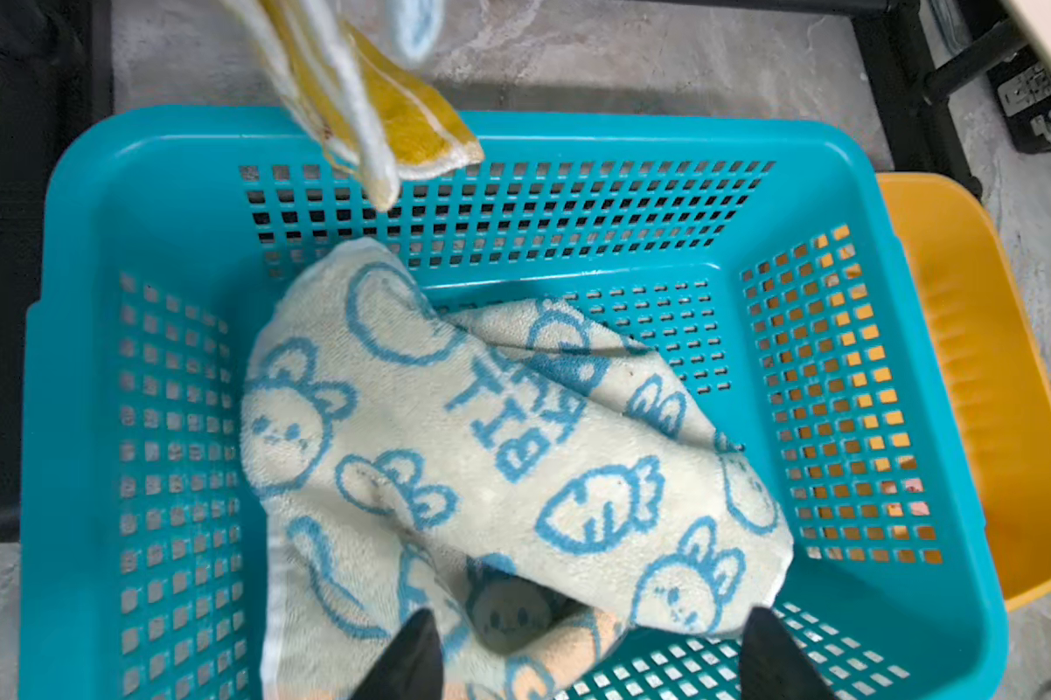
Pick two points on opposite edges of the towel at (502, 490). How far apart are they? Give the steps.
Actual size: about 22.6 cm
Endpoints: (268, 511), (751, 468)
Size in pixels = sqrt((751 - 268)^2 + (511 - 468)^2) = 485 px
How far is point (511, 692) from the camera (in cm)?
23.0
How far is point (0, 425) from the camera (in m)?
0.22
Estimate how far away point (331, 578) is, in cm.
23.3
